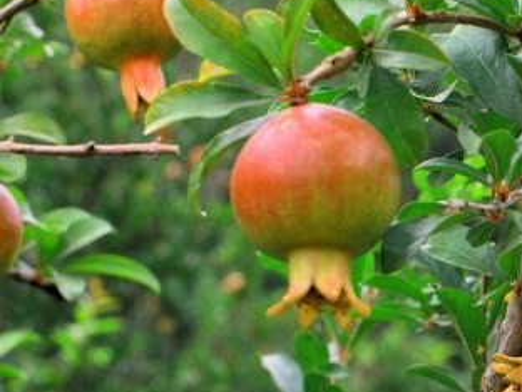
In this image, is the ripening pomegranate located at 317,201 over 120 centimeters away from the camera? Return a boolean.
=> False
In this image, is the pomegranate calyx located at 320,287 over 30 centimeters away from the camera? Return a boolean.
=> True
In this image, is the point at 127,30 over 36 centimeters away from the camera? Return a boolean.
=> True
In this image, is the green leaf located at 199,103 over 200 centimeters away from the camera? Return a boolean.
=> False
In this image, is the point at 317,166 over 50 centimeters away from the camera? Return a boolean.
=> True
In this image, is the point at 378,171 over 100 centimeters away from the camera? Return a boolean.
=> False
